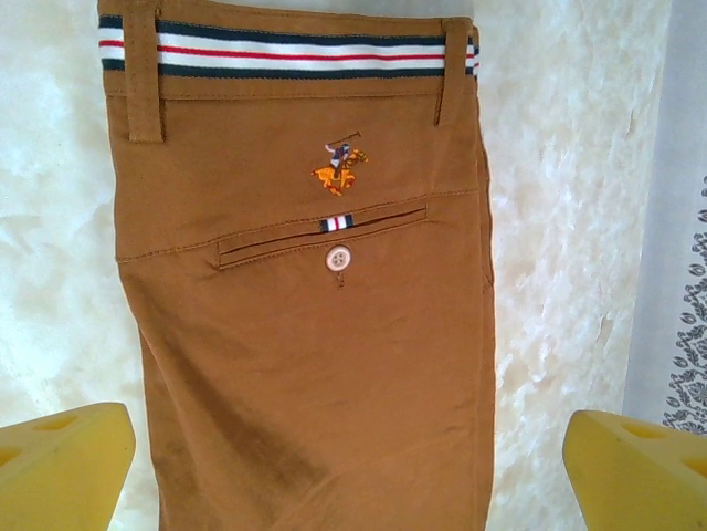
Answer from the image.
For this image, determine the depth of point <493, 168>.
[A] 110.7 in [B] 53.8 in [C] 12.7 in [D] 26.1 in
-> C
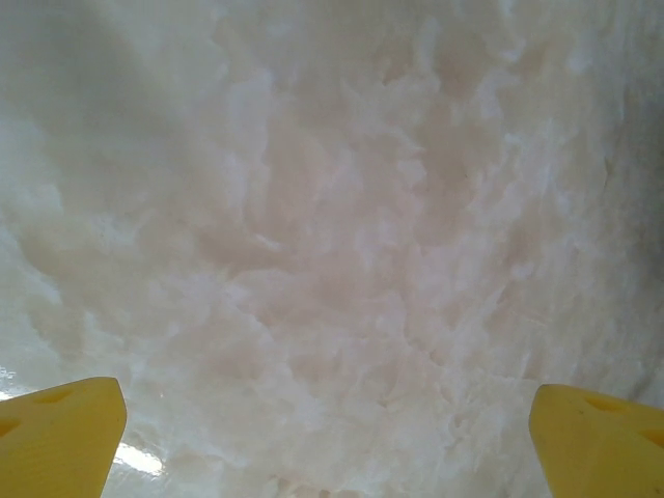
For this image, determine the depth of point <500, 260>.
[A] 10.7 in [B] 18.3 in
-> A
